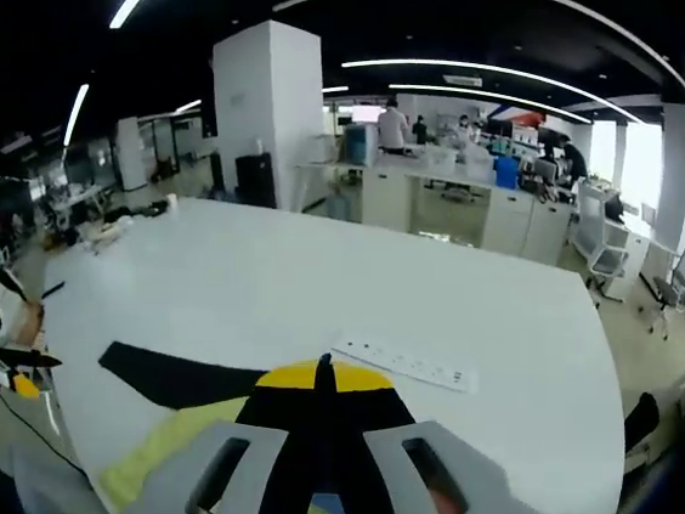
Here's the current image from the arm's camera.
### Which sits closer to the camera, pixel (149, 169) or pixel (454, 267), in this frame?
Going with pixel (454, 267).

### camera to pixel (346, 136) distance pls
2.273 meters from the camera.

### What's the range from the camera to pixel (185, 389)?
The camera is 0.374 meters from pixel (185, 389).

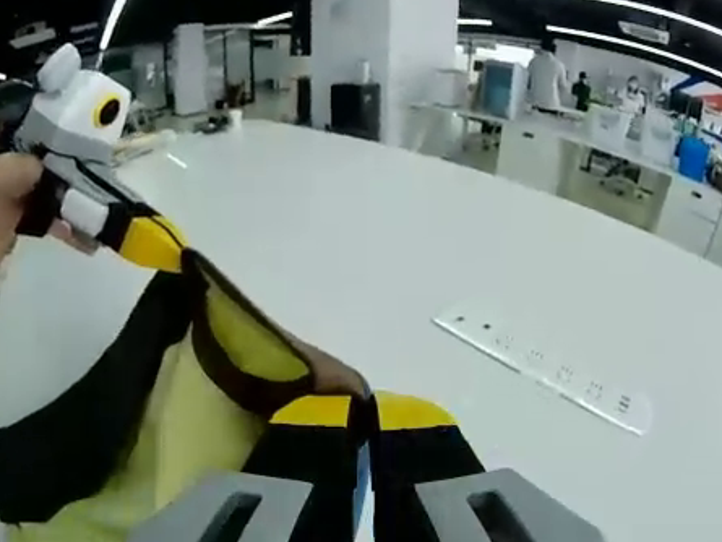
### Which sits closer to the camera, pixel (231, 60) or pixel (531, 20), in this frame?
Going with pixel (531, 20).

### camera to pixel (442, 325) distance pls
0.399 meters from the camera.

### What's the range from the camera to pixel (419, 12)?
The camera is 2.259 meters from pixel (419, 12).

